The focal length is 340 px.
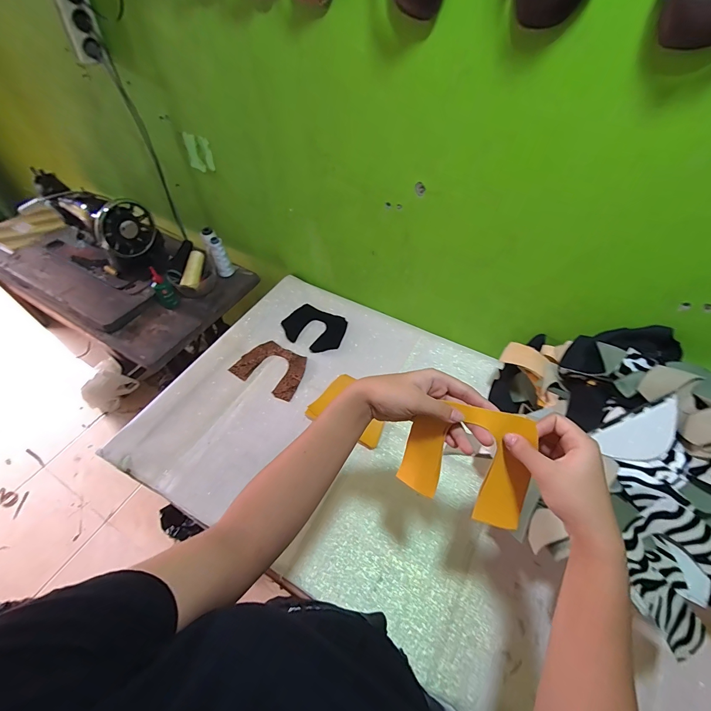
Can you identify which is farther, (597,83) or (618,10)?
(597,83)

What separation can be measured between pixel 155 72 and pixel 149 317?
0.559 meters

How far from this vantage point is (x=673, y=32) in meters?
0.359

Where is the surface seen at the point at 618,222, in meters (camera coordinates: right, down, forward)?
(0.387, -0.195, 0.504)

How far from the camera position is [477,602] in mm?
520

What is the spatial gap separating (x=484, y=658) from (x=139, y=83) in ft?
4.298

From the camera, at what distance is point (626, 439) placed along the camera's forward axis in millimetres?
481

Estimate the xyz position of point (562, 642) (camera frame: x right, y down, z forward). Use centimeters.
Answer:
(17.2, 23.9, 28.6)

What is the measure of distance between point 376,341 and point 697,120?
2.025ft

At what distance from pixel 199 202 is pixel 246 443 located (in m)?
0.734

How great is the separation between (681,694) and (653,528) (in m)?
0.242

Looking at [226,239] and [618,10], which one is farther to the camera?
[226,239]

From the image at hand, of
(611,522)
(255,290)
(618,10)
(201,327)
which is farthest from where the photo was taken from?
(255,290)

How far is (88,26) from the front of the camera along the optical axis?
74.0 centimetres

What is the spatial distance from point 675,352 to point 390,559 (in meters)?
0.581

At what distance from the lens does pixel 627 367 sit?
1.710 ft

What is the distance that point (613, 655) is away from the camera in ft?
0.851

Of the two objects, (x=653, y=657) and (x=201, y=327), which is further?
(x=201, y=327)

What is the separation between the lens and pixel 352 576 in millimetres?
547

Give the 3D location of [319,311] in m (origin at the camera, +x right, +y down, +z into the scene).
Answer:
(-0.095, -0.116, 0.901)

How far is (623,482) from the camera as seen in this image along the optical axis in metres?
0.468

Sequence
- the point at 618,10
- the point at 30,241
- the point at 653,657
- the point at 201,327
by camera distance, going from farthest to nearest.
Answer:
the point at 30,241
the point at 201,327
the point at 653,657
the point at 618,10

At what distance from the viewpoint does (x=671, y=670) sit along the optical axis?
0.467 m
